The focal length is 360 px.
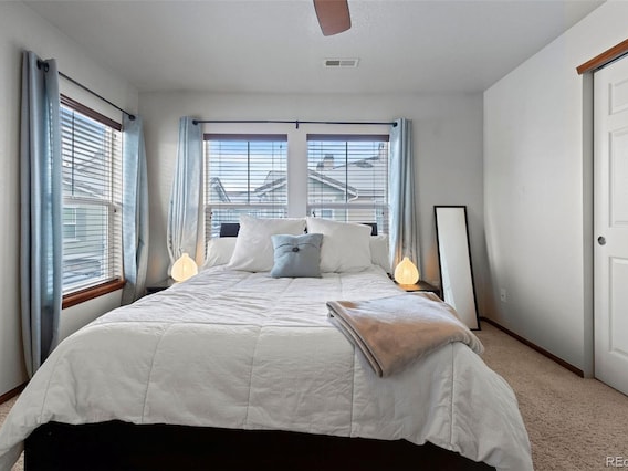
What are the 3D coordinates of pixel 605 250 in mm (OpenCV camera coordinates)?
(1917, 99, 2298)

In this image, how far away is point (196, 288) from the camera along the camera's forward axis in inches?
82.2

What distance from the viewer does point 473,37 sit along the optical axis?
102 inches

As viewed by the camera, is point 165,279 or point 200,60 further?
point 165,279

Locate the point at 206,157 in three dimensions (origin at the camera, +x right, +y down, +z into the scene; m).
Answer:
(-1.13, -0.82, 3.79)

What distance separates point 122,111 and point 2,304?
6.55 feet

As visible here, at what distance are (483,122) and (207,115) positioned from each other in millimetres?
2888

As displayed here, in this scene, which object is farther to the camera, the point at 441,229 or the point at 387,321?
the point at 441,229

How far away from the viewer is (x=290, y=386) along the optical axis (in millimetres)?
1220

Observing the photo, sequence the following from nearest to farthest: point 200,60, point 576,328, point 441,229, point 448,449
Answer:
point 448,449
point 576,328
point 200,60
point 441,229

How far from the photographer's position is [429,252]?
376 centimetres

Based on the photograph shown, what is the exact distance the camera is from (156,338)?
4.36 feet

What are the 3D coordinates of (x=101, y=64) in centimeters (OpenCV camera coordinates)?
(-182, -147, 312)

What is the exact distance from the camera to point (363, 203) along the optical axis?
3813mm

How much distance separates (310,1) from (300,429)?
234 cm

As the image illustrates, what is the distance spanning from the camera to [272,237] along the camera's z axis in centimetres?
290

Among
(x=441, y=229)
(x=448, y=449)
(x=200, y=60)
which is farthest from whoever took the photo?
(x=441, y=229)

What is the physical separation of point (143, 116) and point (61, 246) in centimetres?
179

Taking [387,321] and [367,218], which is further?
[367,218]

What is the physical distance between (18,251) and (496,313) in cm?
396

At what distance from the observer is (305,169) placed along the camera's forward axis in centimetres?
376

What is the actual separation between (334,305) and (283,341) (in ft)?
0.90

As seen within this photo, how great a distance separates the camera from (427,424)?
1160 millimetres
